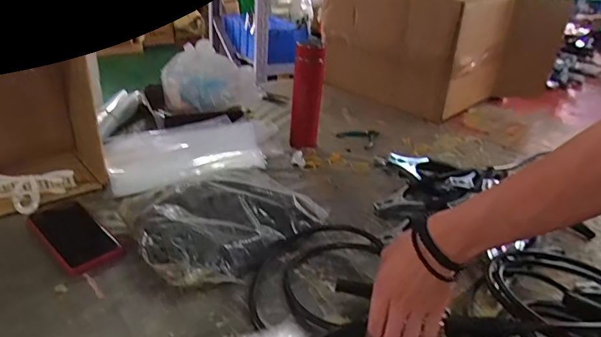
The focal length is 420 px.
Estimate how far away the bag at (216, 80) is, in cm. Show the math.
Opposite edges: (160, 75), (255, 75)
Real size across the view ≈ 22.6 cm
Size in the image = 255 - 160 = 95 px
Distance = focal length * real size / size in the image = 420 * 22.6 / 95 = 99.9 cm
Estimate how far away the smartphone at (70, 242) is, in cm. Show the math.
Opposite edges: (28, 217), (123, 254)
Real size across the view ≈ 15.2 cm
Size in the image = sqrt((123 - 28)^2 + (254 - 217)^2) = 102 px
Distance = focal length * real size / size in the image = 420 * 15.2 / 102 = 62.6 cm
